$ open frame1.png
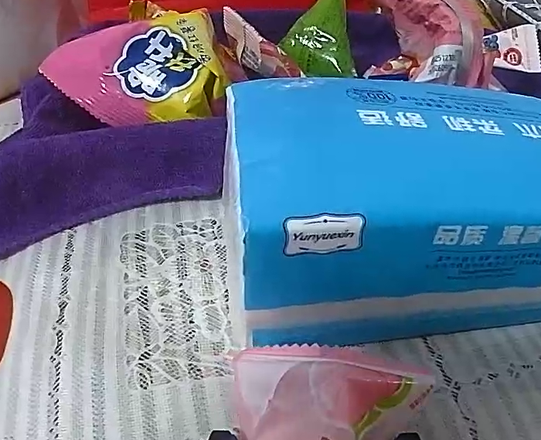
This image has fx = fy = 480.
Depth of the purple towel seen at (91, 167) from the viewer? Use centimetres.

18.6 centimeters

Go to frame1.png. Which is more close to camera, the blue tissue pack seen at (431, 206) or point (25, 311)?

the blue tissue pack seen at (431, 206)

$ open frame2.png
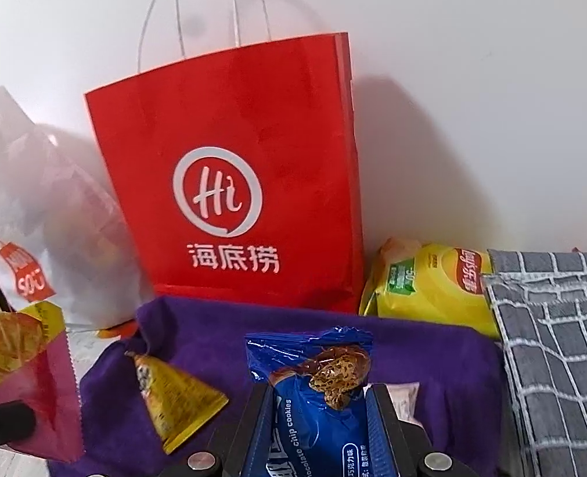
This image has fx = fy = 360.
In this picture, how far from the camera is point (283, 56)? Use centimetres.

21.8 centimeters

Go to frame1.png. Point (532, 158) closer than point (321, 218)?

no

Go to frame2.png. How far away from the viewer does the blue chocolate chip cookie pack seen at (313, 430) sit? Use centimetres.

10.4 centimeters

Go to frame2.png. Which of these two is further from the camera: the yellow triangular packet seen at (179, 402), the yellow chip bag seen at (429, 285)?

the yellow chip bag

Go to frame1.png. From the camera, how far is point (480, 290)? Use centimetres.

13.4 centimeters

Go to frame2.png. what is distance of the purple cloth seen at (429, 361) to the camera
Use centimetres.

27.9 centimeters

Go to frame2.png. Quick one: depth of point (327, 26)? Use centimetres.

31.2 centimeters

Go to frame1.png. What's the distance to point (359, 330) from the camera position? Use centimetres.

14.0 centimeters

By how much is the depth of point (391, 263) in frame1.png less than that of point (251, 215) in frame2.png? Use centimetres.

17.5 centimeters

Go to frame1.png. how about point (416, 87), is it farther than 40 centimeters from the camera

no

